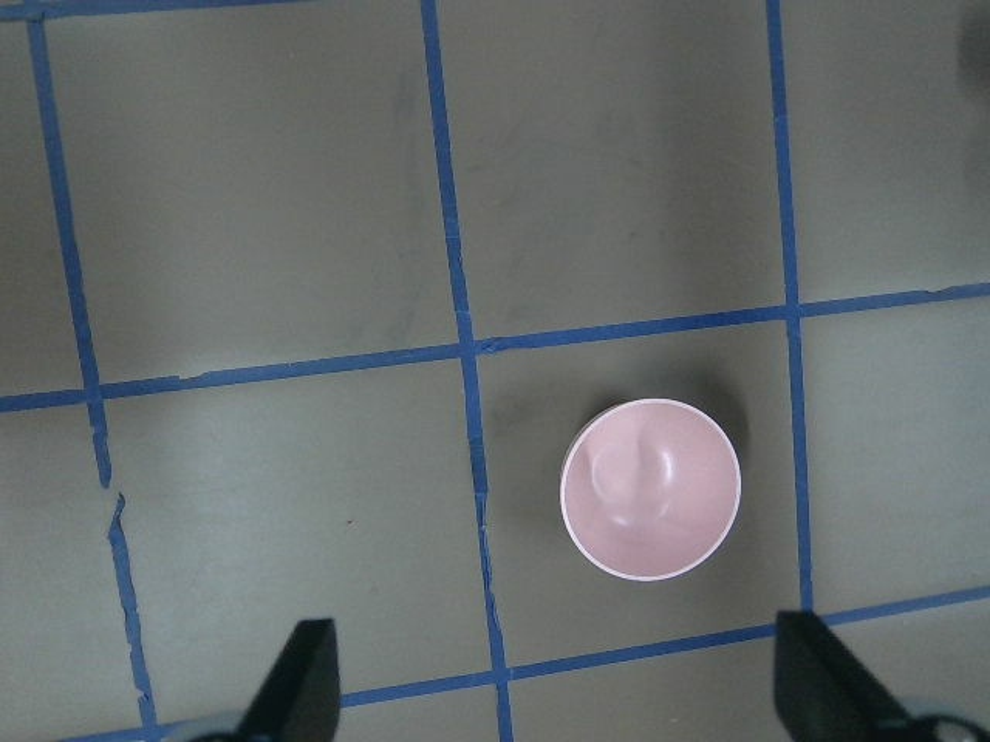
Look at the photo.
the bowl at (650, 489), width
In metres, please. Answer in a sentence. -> The true width of the bowl at (650, 489) is 0.117 metres.
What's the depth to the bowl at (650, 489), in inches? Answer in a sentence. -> From the lens, the bowl at (650, 489) is about 20.1 inches away.
